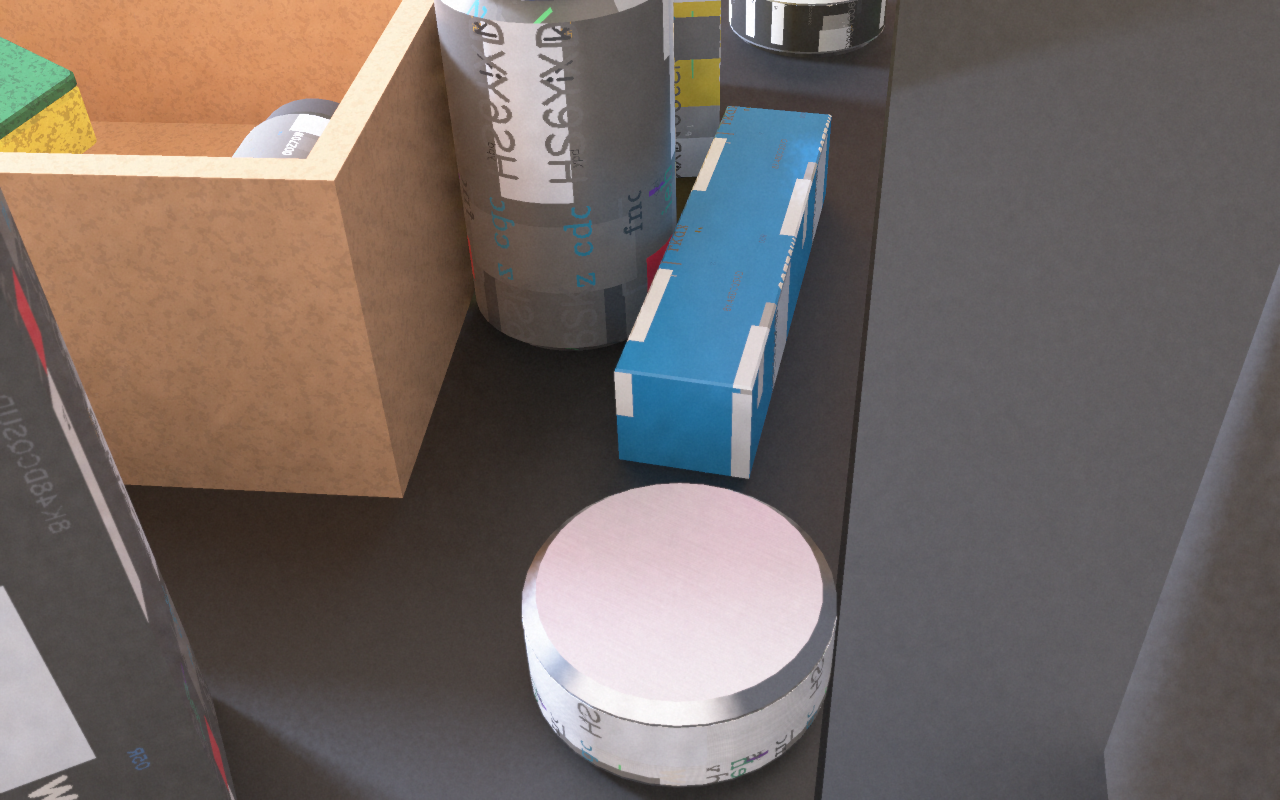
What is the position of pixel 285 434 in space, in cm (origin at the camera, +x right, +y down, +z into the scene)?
(-11.4, 1.1, 39.9)

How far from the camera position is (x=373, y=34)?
575mm

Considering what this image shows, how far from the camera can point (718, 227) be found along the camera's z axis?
18.08 inches

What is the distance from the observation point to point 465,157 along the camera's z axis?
43.1cm

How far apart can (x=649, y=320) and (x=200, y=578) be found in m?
0.17

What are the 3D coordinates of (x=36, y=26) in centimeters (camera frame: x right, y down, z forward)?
(-28.6, -17.7, 58.9)

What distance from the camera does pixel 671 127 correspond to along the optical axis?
17.15 inches

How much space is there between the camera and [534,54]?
0.39 m

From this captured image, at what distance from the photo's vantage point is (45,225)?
13.95 inches

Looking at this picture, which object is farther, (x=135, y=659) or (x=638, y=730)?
(x=638, y=730)

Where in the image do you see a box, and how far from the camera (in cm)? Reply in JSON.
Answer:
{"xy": [724, 297], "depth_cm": 42.5}

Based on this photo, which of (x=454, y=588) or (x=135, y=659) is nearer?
(x=135, y=659)

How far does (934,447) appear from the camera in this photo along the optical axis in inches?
56.90

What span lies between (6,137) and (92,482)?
27.2 cm

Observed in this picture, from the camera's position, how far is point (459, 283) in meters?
0.48

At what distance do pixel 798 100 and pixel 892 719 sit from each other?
721 mm

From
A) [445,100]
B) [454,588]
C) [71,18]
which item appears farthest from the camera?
[71,18]

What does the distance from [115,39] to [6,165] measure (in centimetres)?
27.4
